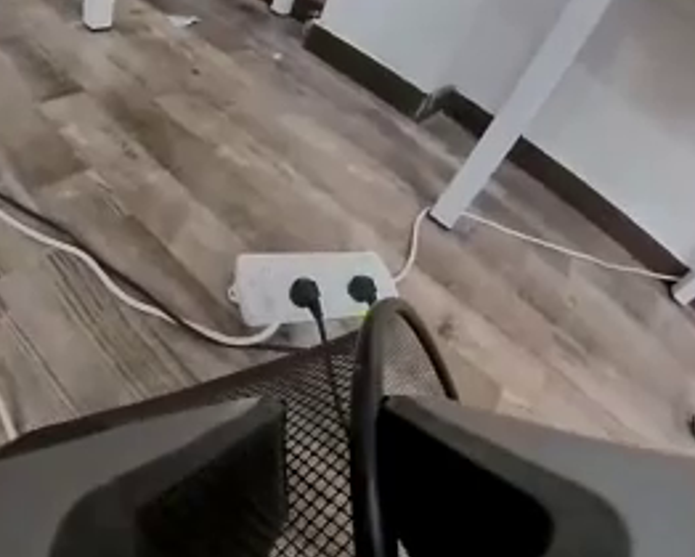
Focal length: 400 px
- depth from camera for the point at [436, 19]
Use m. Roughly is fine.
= 0.89
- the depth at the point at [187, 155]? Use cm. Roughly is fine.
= 62
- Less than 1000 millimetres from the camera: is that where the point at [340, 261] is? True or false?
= True
